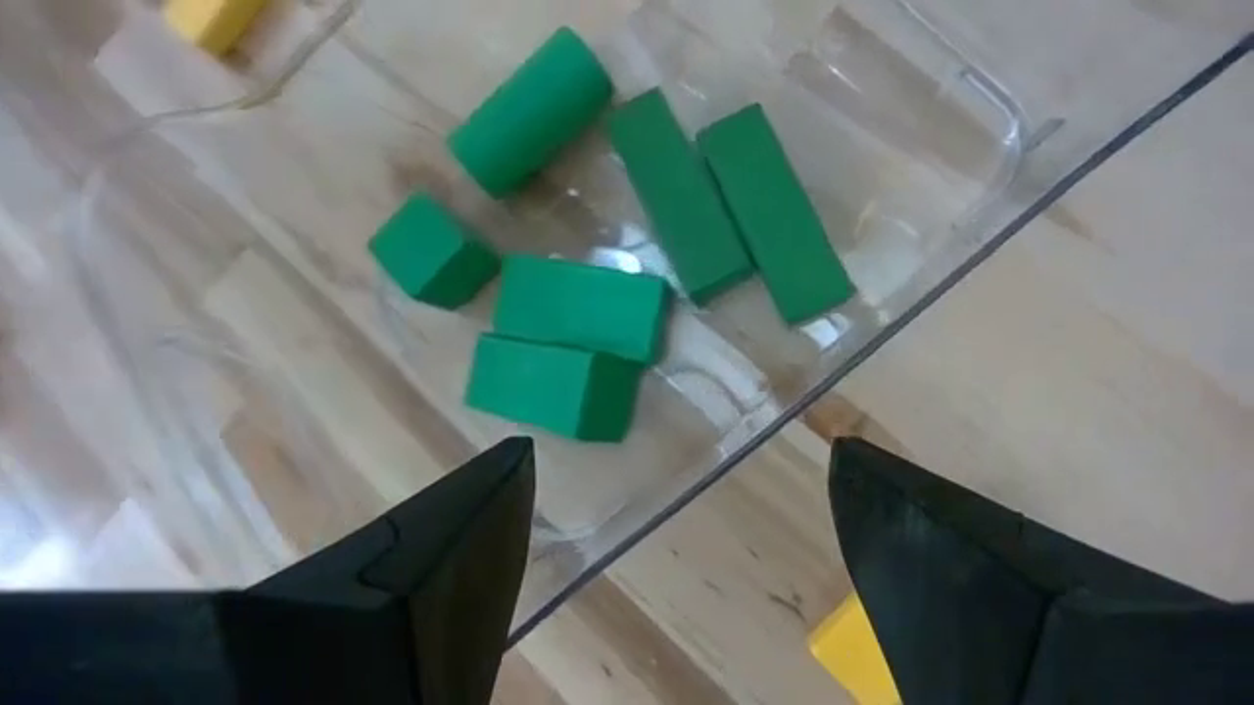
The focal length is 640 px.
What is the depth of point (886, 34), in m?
0.229
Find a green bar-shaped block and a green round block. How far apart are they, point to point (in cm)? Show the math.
Green bar-shaped block: at (673, 183), depth: about 22.3 cm
Green round block: at (545, 104), depth: about 22.5 cm
Difference in the image plane: about 5.3 cm
Depth difference = 22.5 - 22.3 = 0.2 cm
Straight-line distance = sqrt(difference in the image plane^2 + depth difference^2) = sqrt(5.3^2 + 0.2^2) = 5.3 cm
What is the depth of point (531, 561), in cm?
23.8
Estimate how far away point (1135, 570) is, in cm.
6.3
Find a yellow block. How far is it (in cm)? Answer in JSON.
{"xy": [847, 653], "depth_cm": 19.7}
